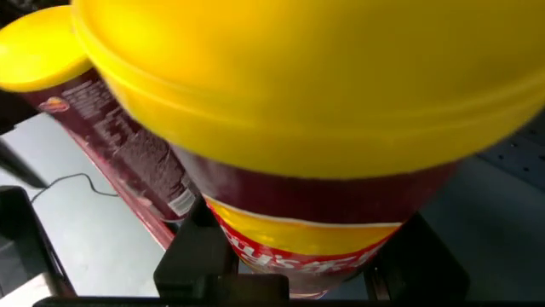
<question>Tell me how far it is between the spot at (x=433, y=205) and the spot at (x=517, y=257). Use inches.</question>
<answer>About 3.0 in.</answer>
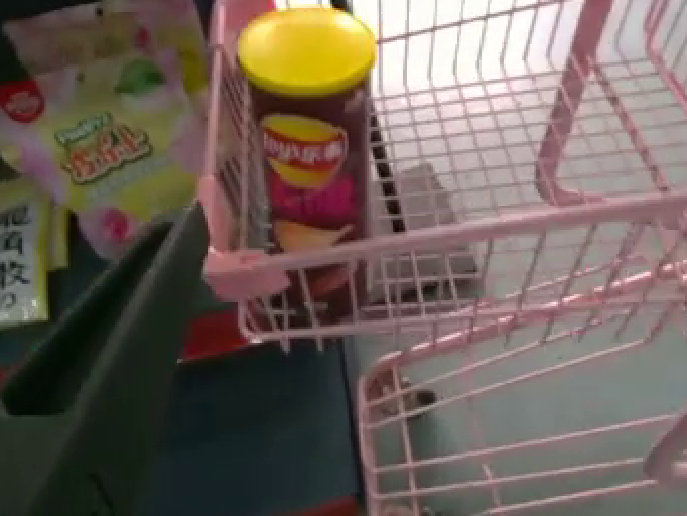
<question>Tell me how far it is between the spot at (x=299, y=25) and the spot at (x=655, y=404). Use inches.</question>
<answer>About 35.8 in.</answer>
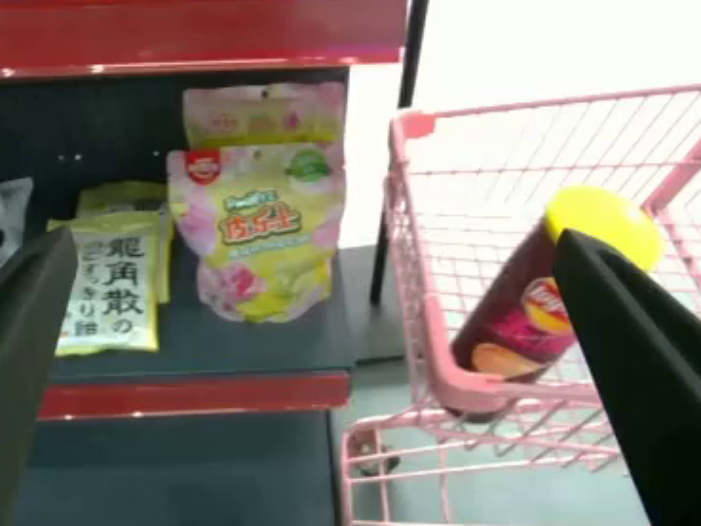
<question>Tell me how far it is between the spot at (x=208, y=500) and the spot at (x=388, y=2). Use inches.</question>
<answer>About 31.9 in.</answer>
